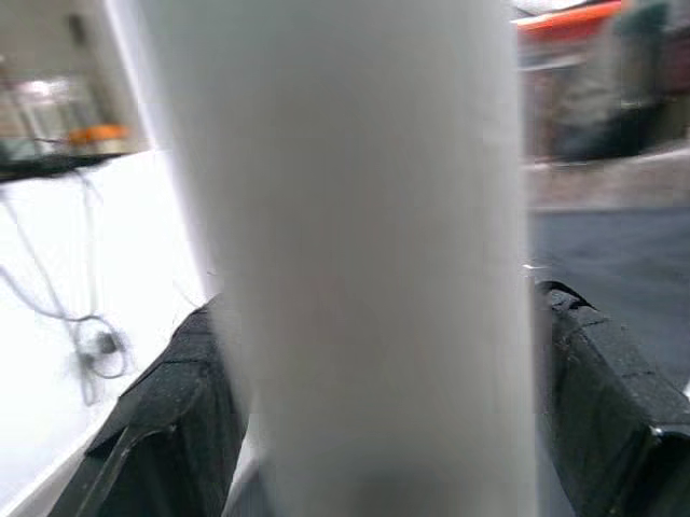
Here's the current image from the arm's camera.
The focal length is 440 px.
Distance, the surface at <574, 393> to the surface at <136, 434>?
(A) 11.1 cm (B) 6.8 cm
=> (B) 6.8 cm
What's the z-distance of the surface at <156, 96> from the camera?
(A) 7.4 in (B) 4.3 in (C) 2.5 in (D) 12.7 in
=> (C) 2.5 in
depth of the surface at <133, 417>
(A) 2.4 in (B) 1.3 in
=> (A) 2.4 in
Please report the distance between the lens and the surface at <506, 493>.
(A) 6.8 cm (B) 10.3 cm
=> (A) 6.8 cm
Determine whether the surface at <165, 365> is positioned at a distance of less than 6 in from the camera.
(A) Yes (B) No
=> (A) Yes
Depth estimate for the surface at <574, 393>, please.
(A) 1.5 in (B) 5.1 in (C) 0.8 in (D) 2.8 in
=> (D) 2.8 in
